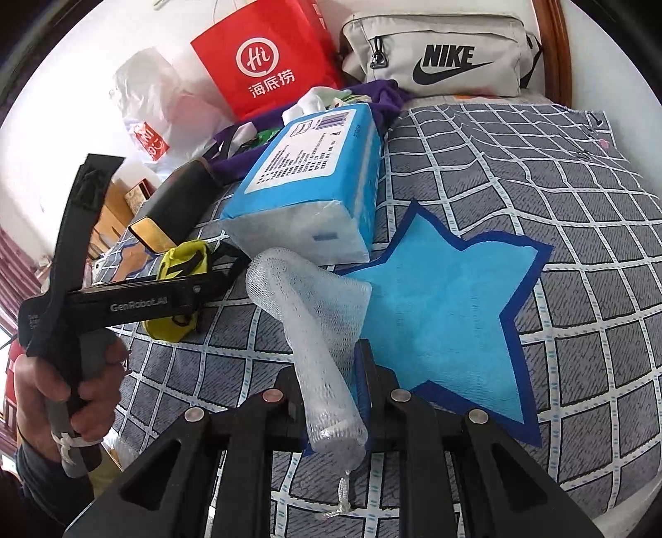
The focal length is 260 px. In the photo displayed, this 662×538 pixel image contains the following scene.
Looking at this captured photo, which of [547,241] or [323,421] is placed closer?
[323,421]

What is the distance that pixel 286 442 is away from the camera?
0.210 feet

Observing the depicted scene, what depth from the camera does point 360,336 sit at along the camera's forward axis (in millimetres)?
131

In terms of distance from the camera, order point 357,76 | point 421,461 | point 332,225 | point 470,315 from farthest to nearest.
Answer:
1. point 357,76
2. point 332,225
3. point 470,315
4. point 421,461

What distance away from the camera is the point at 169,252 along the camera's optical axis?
0.215 m

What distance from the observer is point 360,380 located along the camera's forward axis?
0.088 metres

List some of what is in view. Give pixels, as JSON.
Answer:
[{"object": "mesh roll", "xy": [318, 331]}]

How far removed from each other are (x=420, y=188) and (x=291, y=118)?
21.5 centimetres

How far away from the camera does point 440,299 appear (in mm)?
125

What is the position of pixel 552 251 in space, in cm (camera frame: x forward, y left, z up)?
(11.3, -13.1, 1.8)

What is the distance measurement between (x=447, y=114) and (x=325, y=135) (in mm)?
204

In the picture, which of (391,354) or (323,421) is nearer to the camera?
(323,421)

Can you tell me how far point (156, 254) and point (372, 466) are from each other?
0.352m

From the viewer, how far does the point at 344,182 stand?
130mm

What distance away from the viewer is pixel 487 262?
124mm

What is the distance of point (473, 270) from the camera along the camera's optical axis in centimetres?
12.5

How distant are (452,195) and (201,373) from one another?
0.223m

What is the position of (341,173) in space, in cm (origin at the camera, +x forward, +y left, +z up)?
(13.3, -0.3, 6.0)
